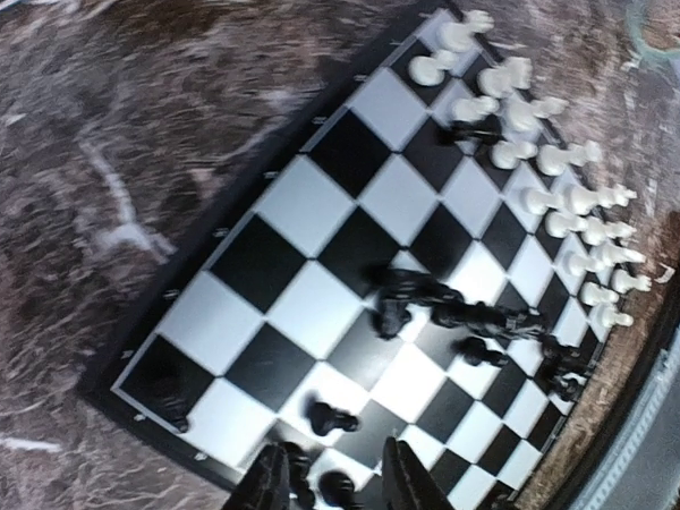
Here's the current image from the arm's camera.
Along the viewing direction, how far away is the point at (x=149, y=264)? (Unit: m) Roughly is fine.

0.15m

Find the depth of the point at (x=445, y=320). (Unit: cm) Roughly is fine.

18cm

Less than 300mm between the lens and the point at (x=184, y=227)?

Yes

